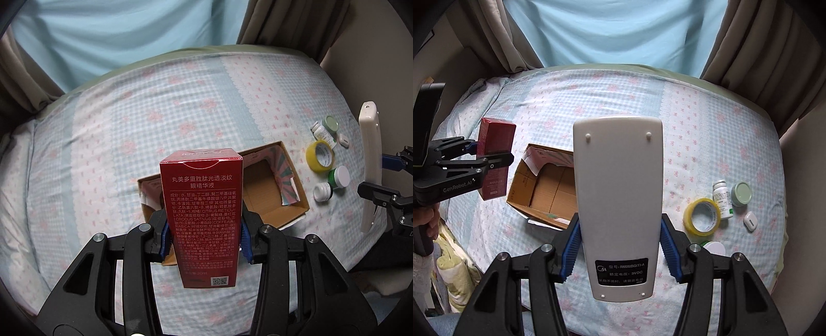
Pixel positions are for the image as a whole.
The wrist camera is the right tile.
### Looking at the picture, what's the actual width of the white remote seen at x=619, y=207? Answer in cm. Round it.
5 centimetres.

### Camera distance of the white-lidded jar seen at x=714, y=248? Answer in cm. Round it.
30 centimetres.

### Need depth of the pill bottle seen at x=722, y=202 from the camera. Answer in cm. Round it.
34 centimetres.

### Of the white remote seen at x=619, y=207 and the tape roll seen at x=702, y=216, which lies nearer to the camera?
The white remote.

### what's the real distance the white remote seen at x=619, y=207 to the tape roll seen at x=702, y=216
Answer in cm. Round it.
36 centimetres.

